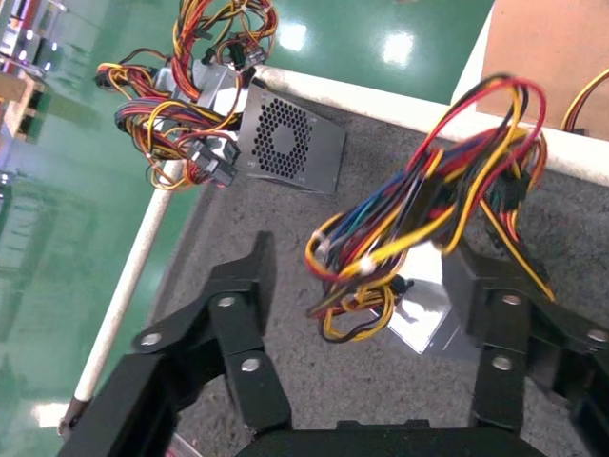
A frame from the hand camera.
* **camera distance pixel <129, 324> minus pixel <181, 70>:** 0.283 m
* **closer to viewer pixel <327, 384> vs pixel <566, 41>:** Pixel <566, 41>
* **closer to viewer pixel <460, 416> vs pixel <305, 371>:** Pixel <460, 416>
* **3D distance between pixel <178, 82> and pixel <327, 384>:** 0.389 m
